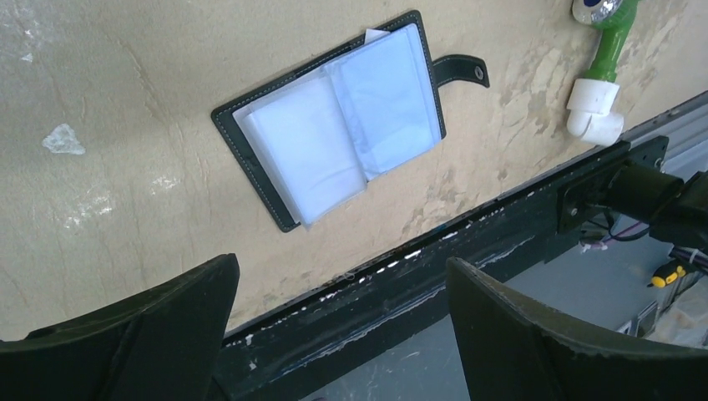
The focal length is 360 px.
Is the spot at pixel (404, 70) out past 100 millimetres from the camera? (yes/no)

yes

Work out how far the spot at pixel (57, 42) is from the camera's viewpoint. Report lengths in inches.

about 6.8 inches

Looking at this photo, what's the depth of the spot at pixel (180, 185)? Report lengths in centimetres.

about 22.8 centimetres

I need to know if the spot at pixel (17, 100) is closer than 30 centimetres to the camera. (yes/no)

yes

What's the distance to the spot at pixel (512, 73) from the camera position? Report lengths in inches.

about 12.5 inches

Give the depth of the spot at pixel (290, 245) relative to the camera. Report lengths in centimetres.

about 28.7 centimetres

